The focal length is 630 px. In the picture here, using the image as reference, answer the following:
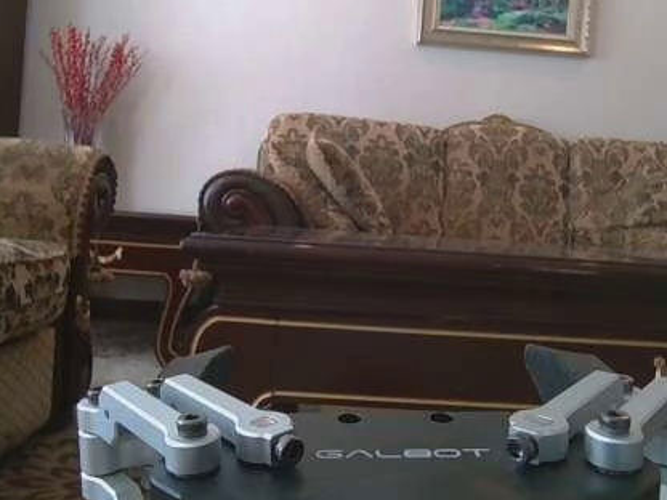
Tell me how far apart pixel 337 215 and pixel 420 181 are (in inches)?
24.00

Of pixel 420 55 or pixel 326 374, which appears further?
pixel 420 55

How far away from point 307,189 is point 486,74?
127.0 cm

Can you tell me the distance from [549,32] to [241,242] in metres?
2.584

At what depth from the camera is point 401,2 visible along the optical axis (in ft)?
9.443

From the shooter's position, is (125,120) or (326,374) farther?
(125,120)

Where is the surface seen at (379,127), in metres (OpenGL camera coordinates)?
(0.194, 0.515, -2.632)

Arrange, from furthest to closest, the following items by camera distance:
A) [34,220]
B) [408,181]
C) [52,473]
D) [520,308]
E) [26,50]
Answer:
1. [26,50]
2. [408,181]
3. [34,220]
4. [52,473]
5. [520,308]

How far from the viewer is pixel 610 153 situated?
2.621 metres

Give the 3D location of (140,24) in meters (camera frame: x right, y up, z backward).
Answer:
(-0.888, 1.038, -2.874)

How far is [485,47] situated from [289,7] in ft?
3.047

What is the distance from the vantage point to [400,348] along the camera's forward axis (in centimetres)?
82.9

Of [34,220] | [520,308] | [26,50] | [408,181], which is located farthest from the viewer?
[26,50]

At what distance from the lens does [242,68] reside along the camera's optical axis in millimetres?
2889

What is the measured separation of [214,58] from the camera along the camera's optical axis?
2886 mm

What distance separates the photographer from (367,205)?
2159mm

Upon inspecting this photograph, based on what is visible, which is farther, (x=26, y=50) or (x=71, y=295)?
(x=26, y=50)

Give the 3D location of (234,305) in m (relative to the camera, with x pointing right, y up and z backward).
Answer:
(-0.126, -0.071, -0.827)

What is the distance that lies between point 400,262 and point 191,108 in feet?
7.627

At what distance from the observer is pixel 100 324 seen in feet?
8.903

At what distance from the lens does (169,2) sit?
2.870 m

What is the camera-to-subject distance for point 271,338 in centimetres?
82.7

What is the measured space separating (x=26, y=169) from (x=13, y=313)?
0.472 meters
